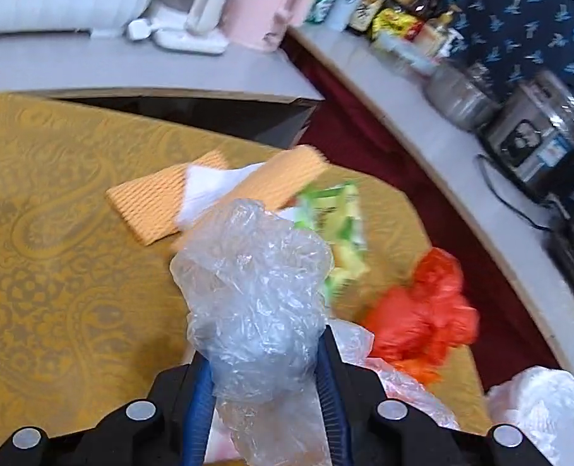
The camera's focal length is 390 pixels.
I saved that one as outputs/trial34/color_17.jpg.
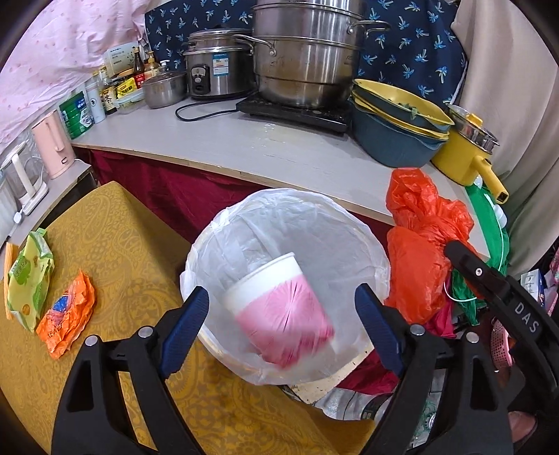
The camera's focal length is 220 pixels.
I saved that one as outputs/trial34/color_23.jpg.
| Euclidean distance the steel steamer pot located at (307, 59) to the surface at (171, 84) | 19.9 inches |
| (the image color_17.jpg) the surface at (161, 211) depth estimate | 13.0 inches |
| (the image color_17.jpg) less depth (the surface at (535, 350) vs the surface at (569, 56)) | the surface at (535, 350) |
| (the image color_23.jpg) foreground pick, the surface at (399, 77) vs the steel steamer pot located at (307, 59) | the steel steamer pot located at (307, 59) |
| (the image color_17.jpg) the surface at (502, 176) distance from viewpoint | 30.9 inches |
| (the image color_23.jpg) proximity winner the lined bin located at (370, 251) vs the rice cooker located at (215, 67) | the lined bin |
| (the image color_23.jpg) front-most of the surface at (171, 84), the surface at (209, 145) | the surface at (209, 145) |
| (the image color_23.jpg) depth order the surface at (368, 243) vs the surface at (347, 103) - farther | the surface at (347, 103) |
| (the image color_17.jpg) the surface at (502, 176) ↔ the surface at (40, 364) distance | 35.4 inches |
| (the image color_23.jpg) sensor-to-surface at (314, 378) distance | 6.6 inches |
